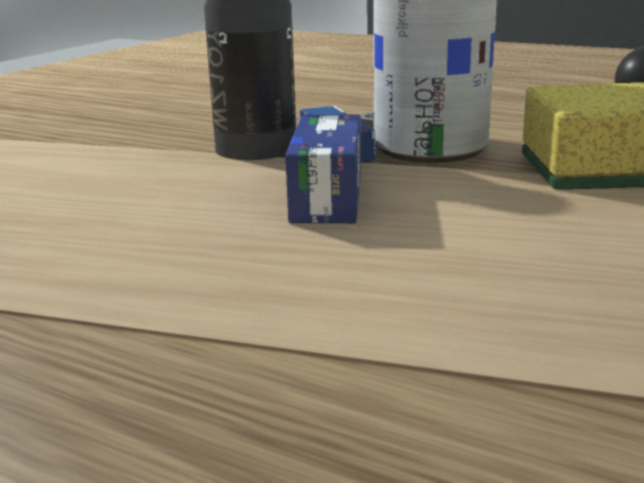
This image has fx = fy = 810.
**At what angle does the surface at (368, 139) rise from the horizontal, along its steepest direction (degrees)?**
90

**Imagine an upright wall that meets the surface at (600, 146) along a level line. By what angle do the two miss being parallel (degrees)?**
0

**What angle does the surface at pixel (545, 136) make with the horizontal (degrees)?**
90

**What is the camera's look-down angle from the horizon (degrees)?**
22

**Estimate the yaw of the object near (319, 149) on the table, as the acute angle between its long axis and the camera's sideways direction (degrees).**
86

